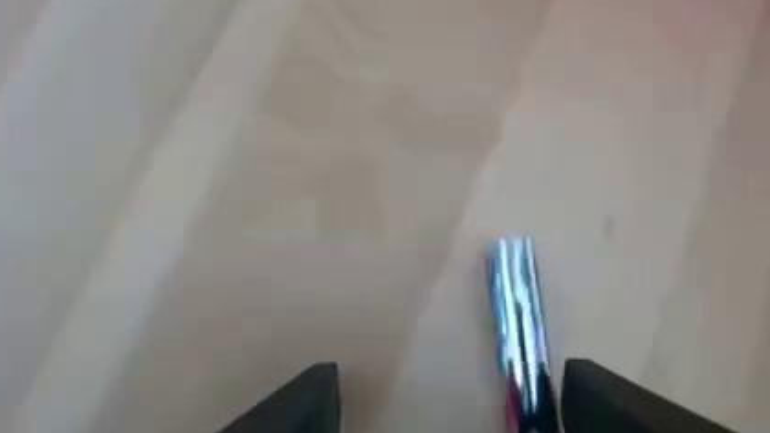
How far does the arm still need to advance before the fingertips are even with the battery seen at column 519, row 347 in millimeters? Format: JSON
Answer: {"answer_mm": 12}
Checking alignment with the battery seen at column 519, row 347: does the arm go left or right? Format: JSON
Answer: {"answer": "right"}
